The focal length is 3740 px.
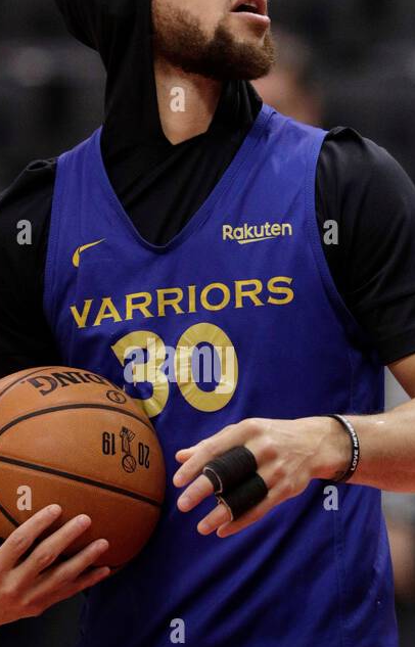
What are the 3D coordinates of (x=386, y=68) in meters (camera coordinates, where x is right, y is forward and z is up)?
(0.60, 12.56, 0.85)

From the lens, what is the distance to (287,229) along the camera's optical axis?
180 inches

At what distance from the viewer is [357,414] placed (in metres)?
4.54

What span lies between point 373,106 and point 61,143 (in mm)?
1016

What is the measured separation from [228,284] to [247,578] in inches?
14.5

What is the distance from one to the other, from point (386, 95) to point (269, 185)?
291 inches

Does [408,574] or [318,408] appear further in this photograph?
[408,574]

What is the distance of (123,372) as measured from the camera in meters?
4.73

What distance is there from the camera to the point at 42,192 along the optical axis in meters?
4.96

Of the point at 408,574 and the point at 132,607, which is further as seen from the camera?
the point at 408,574

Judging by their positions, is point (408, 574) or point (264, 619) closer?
point (264, 619)

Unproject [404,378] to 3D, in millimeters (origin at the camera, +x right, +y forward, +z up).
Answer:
(237, 4506, -67)

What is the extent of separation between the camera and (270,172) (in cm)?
468

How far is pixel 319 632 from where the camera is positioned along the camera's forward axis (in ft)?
14.7

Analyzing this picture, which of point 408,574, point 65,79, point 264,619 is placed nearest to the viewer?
point 264,619

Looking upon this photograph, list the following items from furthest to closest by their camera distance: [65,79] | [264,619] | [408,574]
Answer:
1. [65,79]
2. [408,574]
3. [264,619]

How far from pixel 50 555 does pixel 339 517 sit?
0.39 meters

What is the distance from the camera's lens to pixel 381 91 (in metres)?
12.1

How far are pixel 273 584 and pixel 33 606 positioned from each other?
0.96ft

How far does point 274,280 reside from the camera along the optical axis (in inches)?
179

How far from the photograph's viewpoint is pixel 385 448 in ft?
13.9

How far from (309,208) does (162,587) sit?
50 centimetres

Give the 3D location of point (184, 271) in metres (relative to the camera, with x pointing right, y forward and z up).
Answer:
(-0.03, 4.62, 0.06)
